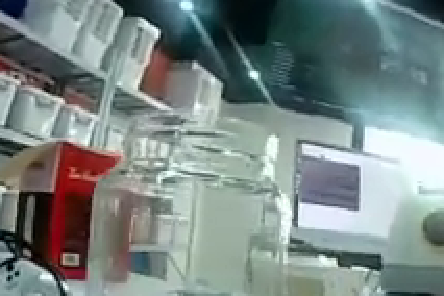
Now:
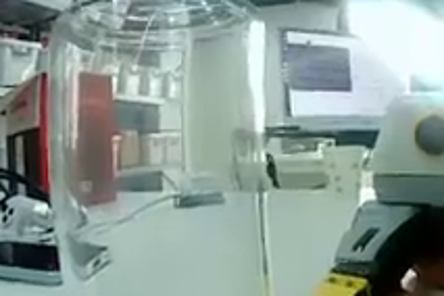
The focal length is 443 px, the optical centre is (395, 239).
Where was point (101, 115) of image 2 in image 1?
moved
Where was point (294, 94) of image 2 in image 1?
[303, 207]
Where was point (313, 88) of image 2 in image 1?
[322, 203]
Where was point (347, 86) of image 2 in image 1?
[354, 204]
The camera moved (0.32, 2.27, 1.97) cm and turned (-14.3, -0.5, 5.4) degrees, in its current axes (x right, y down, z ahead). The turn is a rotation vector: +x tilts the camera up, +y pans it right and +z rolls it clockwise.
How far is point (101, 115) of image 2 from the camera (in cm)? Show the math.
In image 1: it moved, so can't triangulate
Estimated depth ~ 9.4 cm
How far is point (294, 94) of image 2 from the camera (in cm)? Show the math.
In image 1: (303, 207)
Lens distortion: too large to triangulate
Estimated depth ~ 93.5 cm
